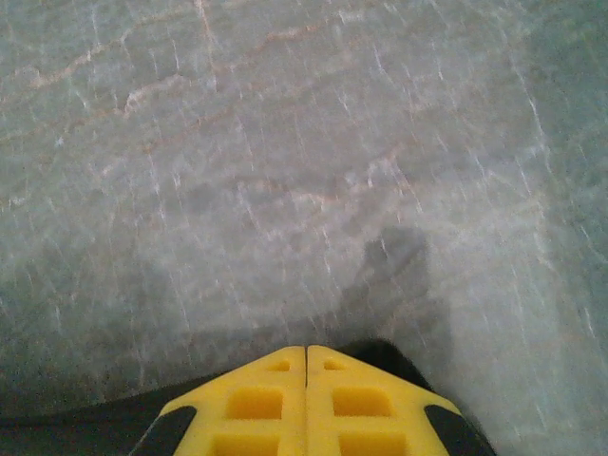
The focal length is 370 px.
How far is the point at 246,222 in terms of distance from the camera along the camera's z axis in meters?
0.185

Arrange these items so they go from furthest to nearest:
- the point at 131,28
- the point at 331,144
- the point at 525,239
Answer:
the point at 131,28 → the point at 331,144 → the point at 525,239

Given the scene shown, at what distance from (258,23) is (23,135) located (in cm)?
15.7

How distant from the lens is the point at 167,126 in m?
0.199

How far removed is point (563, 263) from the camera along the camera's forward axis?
0.499ft

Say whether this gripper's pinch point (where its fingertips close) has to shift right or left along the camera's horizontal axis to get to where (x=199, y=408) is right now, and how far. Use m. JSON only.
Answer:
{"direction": "left", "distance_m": 0.019}

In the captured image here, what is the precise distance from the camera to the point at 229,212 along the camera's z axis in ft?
0.614

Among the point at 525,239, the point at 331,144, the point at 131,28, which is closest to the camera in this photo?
the point at 525,239

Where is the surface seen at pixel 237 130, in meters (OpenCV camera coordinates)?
(-0.036, -0.048, 0.190)

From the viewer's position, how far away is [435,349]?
16.1 centimetres

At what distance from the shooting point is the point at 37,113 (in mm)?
220

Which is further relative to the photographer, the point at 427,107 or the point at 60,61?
the point at 60,61

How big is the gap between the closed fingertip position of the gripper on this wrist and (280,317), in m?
0.085

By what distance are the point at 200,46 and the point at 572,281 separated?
0.210m

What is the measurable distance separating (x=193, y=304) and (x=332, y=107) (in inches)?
4.72

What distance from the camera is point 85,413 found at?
0.195 metres

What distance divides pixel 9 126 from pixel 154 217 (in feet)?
0.384

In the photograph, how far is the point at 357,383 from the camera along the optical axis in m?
0.071

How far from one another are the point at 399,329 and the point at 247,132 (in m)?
0.120

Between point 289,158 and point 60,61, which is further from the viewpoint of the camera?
point 60,61

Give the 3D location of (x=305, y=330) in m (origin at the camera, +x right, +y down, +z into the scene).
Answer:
(-0.001, 0.049, 0.174)

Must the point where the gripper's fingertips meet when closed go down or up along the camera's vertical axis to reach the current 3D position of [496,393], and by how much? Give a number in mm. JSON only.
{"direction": "down", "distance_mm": 35}

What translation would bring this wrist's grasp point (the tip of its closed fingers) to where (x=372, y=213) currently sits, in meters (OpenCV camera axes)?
(0.029, -0.041, 0.078)

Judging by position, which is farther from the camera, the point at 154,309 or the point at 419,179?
the point at 154,309

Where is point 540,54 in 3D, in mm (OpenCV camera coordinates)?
(101, -74, 160)

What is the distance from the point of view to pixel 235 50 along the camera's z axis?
194 millimetres
